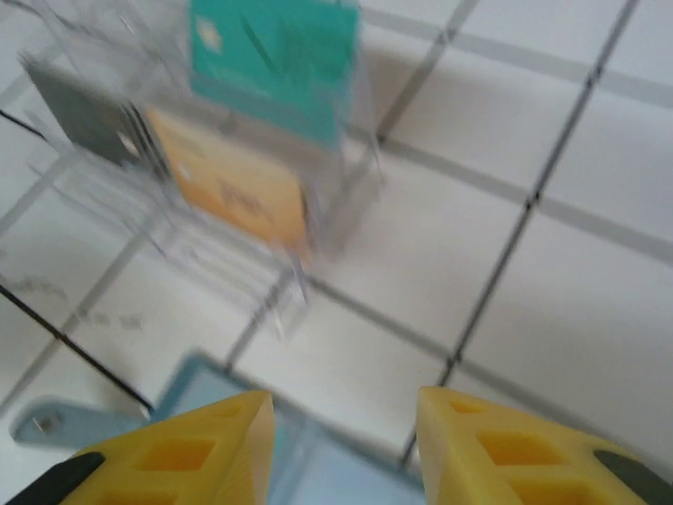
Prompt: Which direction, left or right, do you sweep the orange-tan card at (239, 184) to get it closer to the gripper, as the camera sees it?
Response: right

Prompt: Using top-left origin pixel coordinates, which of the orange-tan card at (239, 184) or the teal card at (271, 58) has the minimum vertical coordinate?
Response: the teal card

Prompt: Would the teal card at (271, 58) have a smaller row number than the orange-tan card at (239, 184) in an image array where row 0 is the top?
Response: yes

